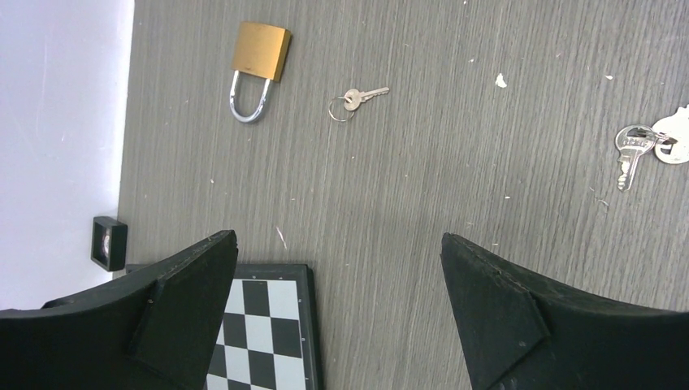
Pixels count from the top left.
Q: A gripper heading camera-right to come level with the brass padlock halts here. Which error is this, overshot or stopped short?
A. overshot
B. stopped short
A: A. overshot
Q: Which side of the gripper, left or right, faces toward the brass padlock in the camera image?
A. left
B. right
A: A. left
